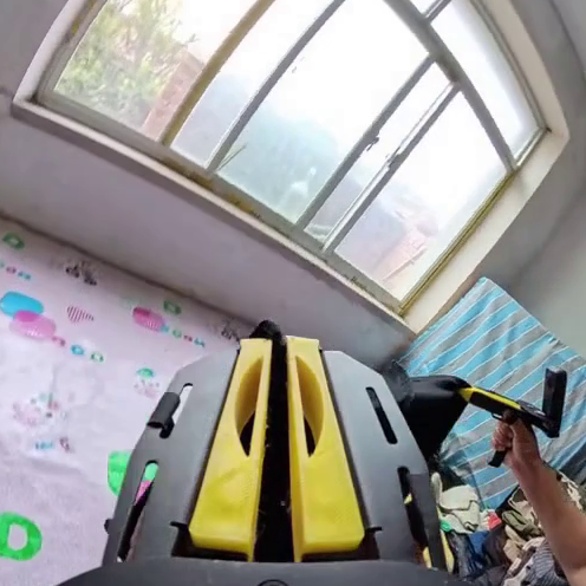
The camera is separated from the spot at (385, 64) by 5.1 feet.
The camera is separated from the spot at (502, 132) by 6.8 feet.
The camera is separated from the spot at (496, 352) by 5.8 feet.
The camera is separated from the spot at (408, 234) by 7.3 feet.
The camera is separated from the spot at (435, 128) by 6.1 feet.
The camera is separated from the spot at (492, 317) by 6.3 feet.
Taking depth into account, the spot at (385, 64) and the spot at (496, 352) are 5.6 feet apart.
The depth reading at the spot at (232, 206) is 5.0 feet.
